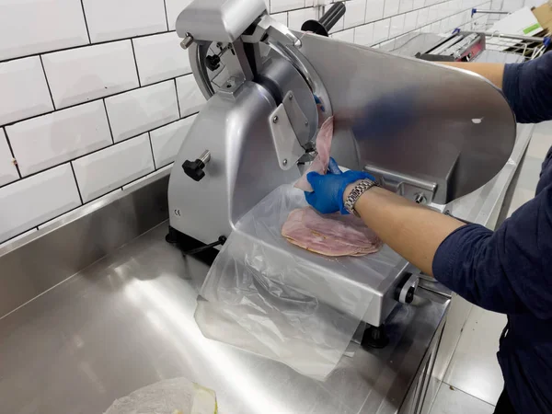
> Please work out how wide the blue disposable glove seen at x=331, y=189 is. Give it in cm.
About 9.3 centimetres.
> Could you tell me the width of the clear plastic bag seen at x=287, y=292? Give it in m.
roughly 0.274 metres
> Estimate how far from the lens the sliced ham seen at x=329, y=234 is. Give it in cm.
I'd estimate 108.3 centimetres.
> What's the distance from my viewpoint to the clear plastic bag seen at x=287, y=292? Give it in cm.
It's roughly 108.1 centimetres from the lens.
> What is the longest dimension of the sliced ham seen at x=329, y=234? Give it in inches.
My estimate is 7.0 inches.
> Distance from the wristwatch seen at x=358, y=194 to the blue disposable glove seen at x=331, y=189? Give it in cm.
It's about 5.9 centimetres.
